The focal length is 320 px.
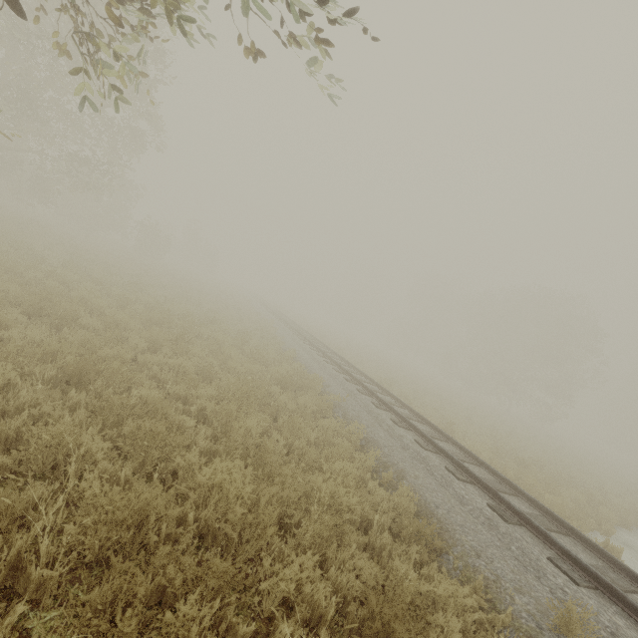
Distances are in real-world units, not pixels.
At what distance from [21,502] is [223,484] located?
5.77 ft

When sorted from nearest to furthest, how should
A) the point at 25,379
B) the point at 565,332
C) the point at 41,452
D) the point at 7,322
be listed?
the point at 41,452 < the point at 25,379 < the point at 7,322 < the point at 565,332

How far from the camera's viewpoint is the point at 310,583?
3.40 metres

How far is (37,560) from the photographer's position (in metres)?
2.68

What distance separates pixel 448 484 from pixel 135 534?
19.6 ft

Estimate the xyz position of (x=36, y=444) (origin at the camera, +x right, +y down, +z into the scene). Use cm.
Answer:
(-309, 137, 349)

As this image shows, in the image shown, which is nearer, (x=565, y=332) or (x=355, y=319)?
(x=565, y=332)

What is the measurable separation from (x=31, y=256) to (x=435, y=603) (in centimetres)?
1563

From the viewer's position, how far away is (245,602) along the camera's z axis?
3105 millimetres

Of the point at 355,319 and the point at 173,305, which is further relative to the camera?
the point at 355,319

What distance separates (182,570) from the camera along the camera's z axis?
9.84ft

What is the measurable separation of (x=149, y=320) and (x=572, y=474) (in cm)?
1954

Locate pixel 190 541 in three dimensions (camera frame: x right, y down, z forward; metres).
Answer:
(-1.34, 2.34, 3.34)

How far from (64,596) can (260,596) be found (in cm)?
170

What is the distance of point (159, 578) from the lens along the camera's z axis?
8.72 feet

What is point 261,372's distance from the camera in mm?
10273

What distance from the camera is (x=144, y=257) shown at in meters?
29.1

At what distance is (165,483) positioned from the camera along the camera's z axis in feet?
13.6

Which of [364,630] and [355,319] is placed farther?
[355,319]

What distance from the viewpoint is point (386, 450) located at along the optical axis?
750 cm

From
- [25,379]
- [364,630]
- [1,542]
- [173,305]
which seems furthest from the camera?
[173,305]
